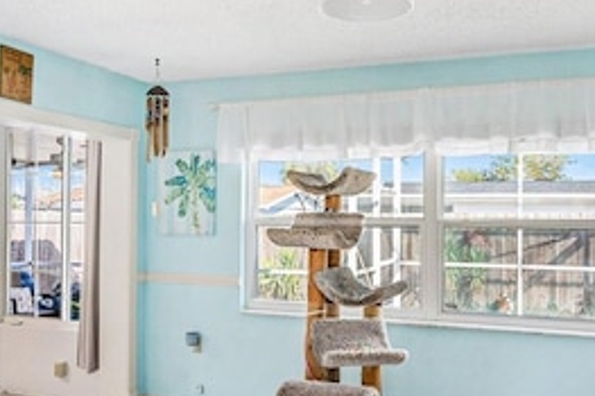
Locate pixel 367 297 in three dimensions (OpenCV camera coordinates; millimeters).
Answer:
(379, 527, 3347)

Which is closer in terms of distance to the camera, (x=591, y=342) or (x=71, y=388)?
(x=591, y=342)

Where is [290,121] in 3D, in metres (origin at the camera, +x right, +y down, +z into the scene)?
(-0.03, -0.49, 4.19)

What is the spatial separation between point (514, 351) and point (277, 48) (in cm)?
223

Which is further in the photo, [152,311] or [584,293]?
[152,311]

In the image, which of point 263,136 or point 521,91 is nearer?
point 521,91

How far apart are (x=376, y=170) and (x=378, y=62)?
0.68 m

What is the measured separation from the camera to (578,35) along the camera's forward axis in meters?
3.32

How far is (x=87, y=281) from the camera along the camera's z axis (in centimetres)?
472

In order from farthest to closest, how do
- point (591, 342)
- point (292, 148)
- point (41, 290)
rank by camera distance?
point (41, 290) → point (292, 148) → point (591, 342)

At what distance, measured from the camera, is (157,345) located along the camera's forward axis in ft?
15.3

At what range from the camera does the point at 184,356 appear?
15.0 feet

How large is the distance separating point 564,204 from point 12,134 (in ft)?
13.7

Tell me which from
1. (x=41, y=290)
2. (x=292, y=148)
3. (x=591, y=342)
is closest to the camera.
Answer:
(x=591, y=342)

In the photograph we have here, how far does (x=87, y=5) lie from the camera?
10.2 ft

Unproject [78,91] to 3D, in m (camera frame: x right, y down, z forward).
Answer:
(-1.35, -0.66, 4.16)

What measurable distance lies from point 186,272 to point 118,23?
1.87 metres

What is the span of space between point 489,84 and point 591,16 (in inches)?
29.9

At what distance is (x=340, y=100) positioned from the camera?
4.05 m

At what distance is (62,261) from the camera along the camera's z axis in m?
5.09

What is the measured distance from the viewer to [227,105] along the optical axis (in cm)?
441

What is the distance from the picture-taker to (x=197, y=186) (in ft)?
14.9

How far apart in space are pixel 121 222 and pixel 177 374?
3.76 ft
